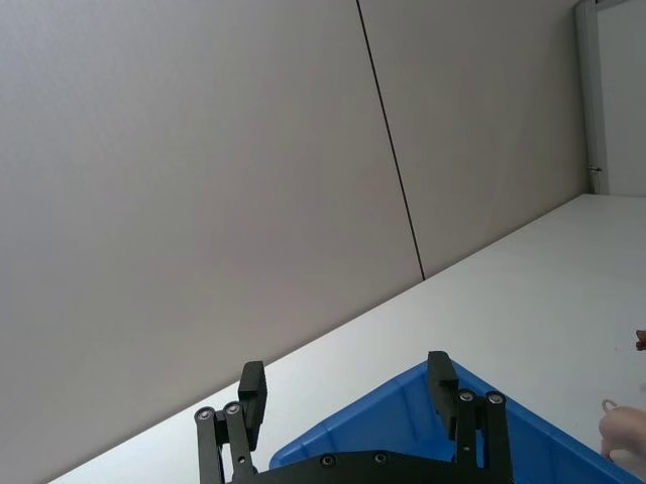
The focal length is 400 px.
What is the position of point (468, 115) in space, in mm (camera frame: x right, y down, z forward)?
(229, -191, 628)

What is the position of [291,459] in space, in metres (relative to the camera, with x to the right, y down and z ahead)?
(-0.025, 0.166, 0.293)

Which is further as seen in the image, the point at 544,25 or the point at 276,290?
the point at 544,25

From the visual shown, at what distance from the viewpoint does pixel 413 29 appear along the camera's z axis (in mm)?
562

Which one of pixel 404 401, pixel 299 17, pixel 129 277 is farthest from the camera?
pixel 299 17

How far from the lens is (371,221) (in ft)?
1.902

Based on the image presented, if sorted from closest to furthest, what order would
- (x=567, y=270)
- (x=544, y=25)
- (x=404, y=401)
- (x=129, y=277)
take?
(x=404, y=401) < (x=129, y=277) < (x=567, y=270) < (x=544, y=25)

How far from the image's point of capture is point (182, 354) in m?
0.476

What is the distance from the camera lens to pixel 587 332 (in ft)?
1.407

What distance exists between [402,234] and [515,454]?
0.361 meters

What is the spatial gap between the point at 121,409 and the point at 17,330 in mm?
141

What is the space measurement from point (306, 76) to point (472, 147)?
0.303m

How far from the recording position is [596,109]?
0.706 m

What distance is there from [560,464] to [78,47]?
53.8 cm

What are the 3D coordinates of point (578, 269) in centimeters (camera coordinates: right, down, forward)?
(35.3, 4.7, 54.7)

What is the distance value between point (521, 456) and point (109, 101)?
489mm

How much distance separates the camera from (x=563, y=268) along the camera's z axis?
0.560 m

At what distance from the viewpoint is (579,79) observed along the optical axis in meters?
0.721

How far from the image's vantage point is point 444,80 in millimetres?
598

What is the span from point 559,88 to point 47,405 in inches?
34.92

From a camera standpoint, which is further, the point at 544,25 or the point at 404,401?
the point at 544,25

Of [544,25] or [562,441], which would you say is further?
[544,25]

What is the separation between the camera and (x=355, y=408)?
317 millimetres
